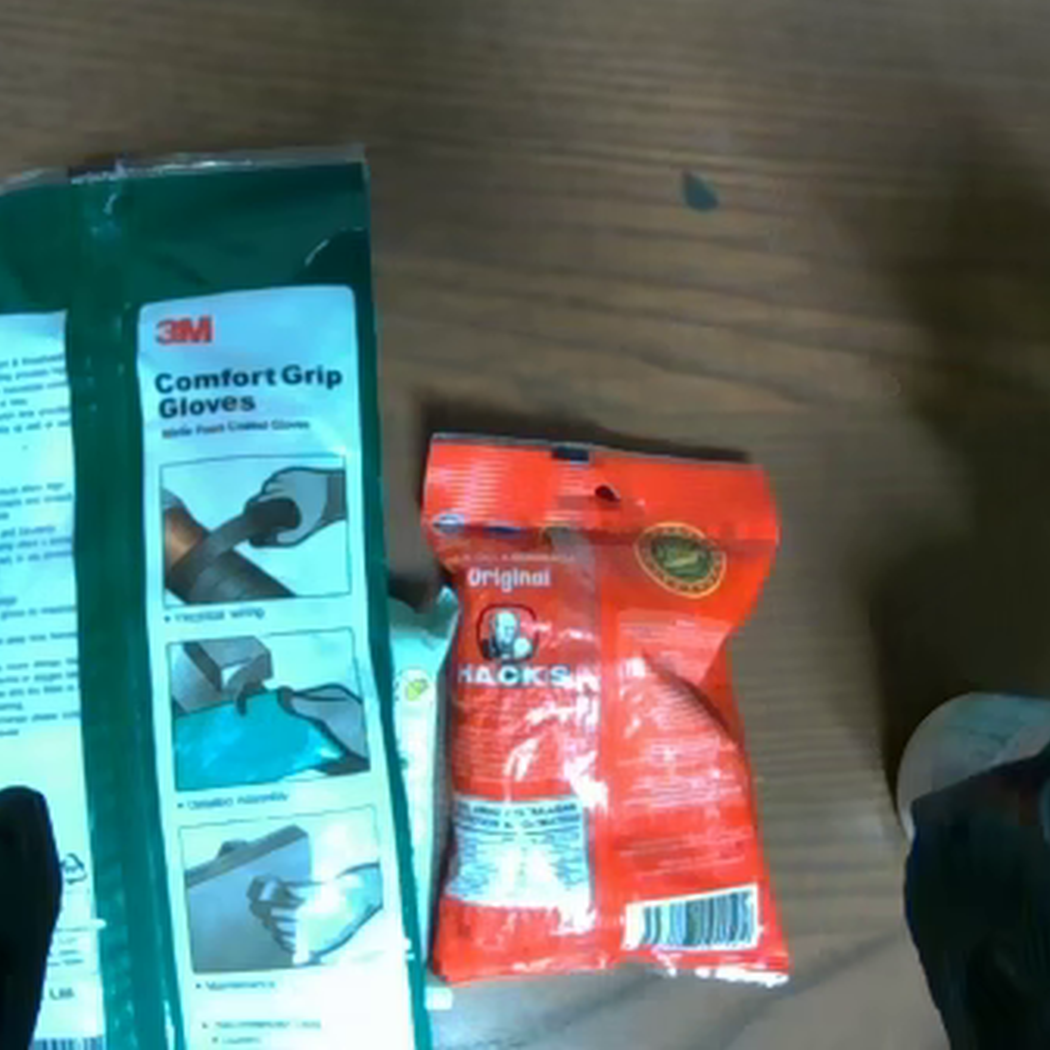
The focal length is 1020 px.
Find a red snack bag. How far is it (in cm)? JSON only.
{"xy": [606, 546], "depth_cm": 30.3}
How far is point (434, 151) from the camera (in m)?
0.333
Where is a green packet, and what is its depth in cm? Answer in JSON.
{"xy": [135, 297], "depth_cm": 28.3}
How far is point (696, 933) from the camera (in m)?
0.301
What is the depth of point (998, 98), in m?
0.381
